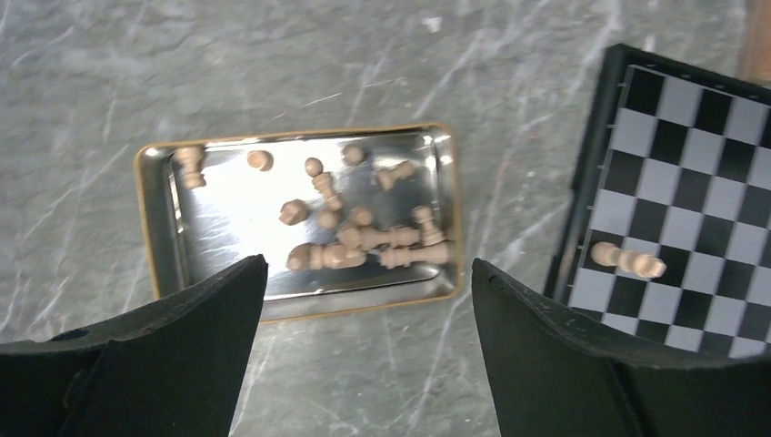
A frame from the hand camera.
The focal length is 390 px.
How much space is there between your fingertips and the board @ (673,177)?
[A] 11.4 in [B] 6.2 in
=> A
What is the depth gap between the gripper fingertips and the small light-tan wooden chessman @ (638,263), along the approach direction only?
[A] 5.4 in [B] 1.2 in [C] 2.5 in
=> C
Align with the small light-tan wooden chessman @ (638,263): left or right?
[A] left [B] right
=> B
